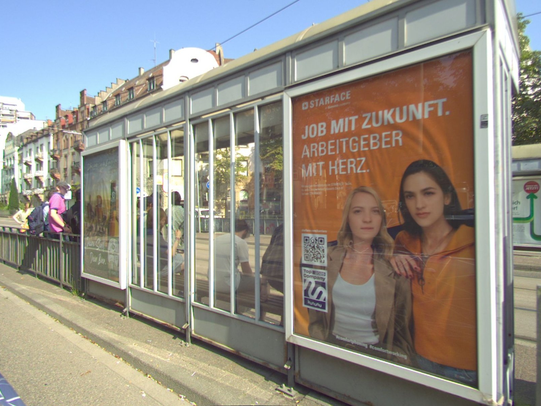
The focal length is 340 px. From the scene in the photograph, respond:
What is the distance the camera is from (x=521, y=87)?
171 cm

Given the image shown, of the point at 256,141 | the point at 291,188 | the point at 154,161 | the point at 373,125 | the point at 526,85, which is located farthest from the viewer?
the point at 154,161

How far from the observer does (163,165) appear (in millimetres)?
3527

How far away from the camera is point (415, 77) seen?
201 cm

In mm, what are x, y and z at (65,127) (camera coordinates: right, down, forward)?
(-37021, -13227, 58859)

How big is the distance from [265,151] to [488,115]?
1557 millimetres

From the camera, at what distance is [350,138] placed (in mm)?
2242

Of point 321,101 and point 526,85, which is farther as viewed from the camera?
point 321,101

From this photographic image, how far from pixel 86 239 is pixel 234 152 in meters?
3.12

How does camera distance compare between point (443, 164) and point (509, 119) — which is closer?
point (509, 119)

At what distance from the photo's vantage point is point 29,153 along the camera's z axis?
7153cm

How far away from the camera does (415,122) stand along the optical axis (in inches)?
77.7

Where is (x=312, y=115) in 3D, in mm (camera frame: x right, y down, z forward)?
(296, -604, 2411)

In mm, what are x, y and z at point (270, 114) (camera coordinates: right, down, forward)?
(-4, -708, 2793)

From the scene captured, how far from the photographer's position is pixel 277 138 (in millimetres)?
2655

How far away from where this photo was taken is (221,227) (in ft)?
11.0

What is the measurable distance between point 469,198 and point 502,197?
5.4 inches

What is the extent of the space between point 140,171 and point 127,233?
32.0 inches

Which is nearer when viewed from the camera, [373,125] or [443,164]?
[443,164]

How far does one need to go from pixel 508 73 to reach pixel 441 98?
0.30 metres

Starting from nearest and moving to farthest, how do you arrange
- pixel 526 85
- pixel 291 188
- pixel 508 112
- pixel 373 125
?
pixel 526 85
pixel 508 112
pixel 373 125
pixel 291 188

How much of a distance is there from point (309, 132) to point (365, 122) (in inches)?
16.3

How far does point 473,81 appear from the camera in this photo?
1.81 meters
